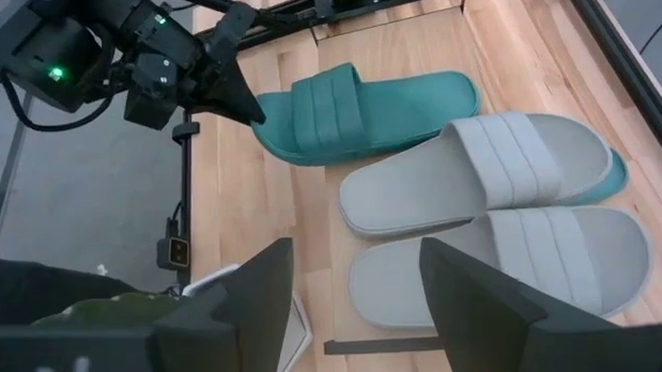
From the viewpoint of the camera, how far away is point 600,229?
29.9 centimetres

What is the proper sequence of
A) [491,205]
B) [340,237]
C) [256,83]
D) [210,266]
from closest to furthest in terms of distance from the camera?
[491,205], [340,237], [210,266], [256,83]

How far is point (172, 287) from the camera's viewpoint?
56.2 cm

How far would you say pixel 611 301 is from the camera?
26.8cm

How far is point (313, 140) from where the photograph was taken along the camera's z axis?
37.9 centimetres

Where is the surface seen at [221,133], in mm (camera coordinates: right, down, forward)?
(-212, -103, 673)

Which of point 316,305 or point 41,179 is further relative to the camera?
point 41,179

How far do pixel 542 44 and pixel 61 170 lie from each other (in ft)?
7.623

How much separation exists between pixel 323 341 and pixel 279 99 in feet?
1.097

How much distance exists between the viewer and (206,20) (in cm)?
79.9

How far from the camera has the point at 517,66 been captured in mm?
571

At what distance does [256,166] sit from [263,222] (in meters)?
0.110

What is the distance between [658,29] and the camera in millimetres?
1413

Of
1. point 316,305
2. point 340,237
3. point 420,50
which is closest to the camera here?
point 340,237

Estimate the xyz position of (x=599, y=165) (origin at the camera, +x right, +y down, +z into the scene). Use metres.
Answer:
(0.246, -0.019, 0.316)

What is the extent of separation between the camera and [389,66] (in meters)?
0.453

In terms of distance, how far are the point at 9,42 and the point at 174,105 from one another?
11.9cm

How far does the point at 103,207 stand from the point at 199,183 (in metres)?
1.449

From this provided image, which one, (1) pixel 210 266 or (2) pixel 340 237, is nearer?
(2) pixel 340 237

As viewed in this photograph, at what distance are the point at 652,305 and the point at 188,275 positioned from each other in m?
0.644

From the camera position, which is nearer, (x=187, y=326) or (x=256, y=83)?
(x=187, y=326)

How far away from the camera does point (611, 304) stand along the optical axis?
267 millimetres

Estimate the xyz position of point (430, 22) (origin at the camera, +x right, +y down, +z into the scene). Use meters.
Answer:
(0.132, -0.217, 0.461)
